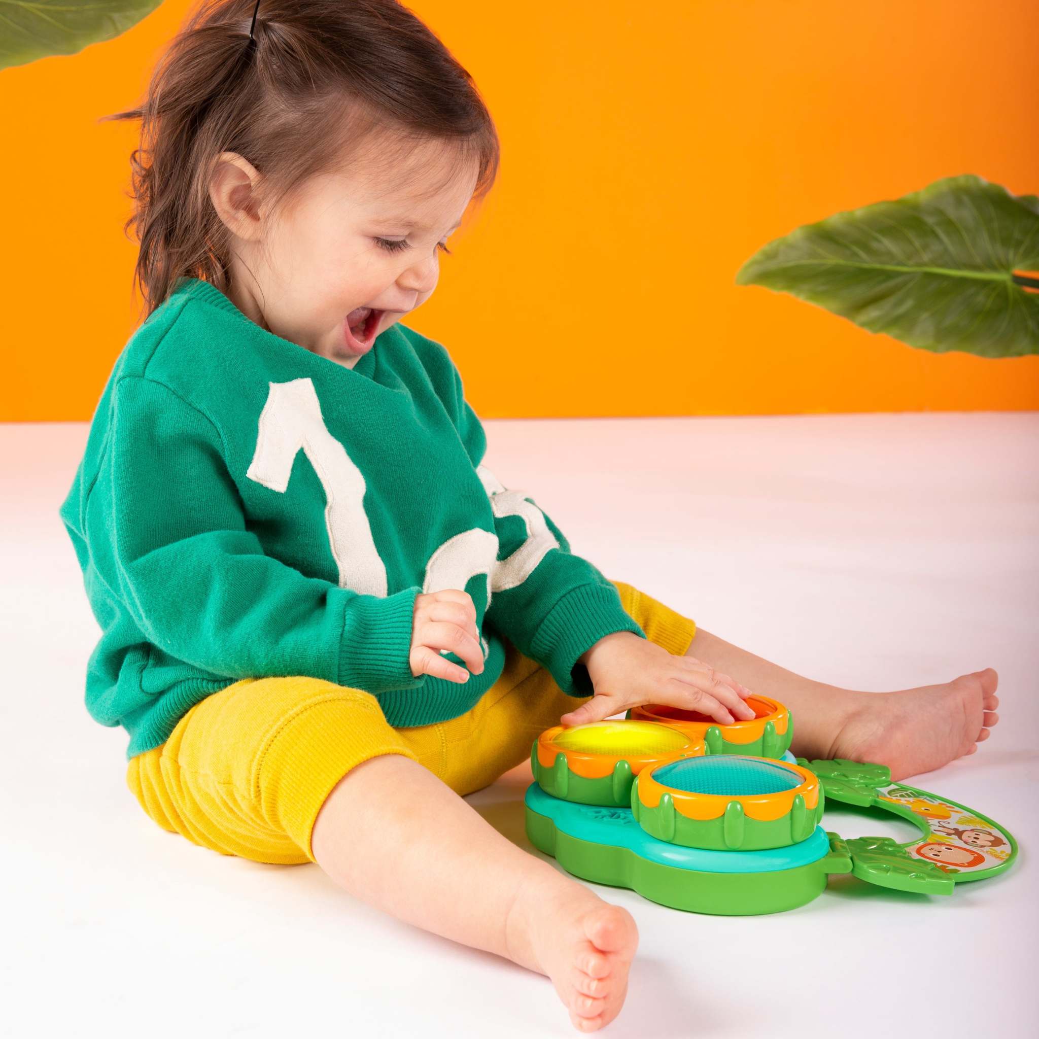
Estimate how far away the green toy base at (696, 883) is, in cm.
64.1
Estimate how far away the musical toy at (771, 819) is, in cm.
67.5
